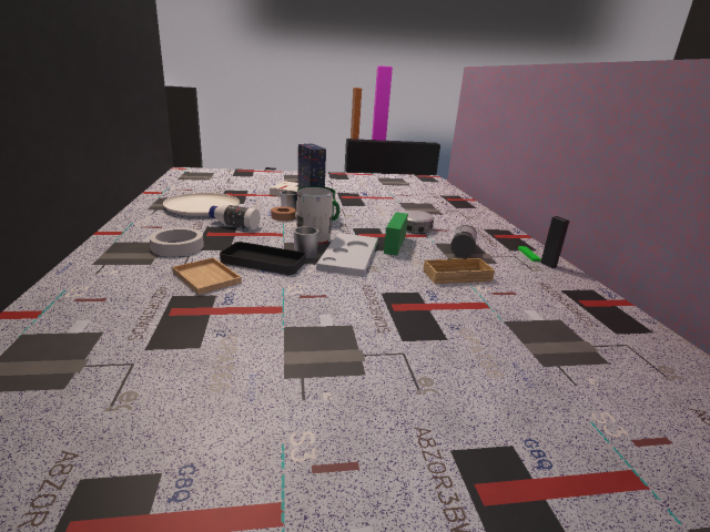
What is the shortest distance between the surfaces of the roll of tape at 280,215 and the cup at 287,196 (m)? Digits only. 0.036
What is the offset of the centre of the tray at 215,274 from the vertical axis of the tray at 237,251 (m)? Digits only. 0.115
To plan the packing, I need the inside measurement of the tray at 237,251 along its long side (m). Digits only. 0.146
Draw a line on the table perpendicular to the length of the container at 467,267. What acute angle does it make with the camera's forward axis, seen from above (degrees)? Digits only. 13
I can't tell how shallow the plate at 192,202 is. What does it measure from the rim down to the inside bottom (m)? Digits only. 0.013
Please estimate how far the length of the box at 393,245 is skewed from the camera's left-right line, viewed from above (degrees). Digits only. 76
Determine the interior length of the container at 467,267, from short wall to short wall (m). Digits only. 0.112
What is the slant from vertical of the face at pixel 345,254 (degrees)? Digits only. 84
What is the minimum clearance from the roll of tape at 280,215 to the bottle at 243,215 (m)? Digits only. 0.058
